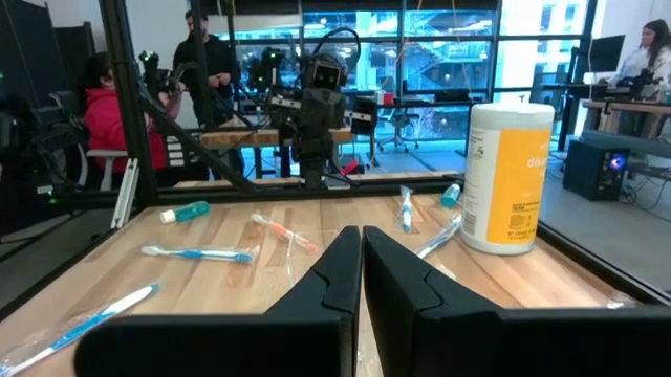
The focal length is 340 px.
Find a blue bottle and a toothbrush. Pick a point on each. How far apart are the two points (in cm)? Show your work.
Blue bottle: at (194, 209), depth ≈ 67.4 cm
Toothbrush: at (120, 307), depth ≈ 39.1 cm
Offset across the image ≈ 9.7 cm
Depth offset = 67.4 − 39.1 = 28.3 cm
Straight-line distance = √(offset across the image² + depth offset²) = √(9.7² + 28.3²) = 29.9 cm
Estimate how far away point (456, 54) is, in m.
4.615
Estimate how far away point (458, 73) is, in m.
4.679
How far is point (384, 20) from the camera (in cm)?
448.3
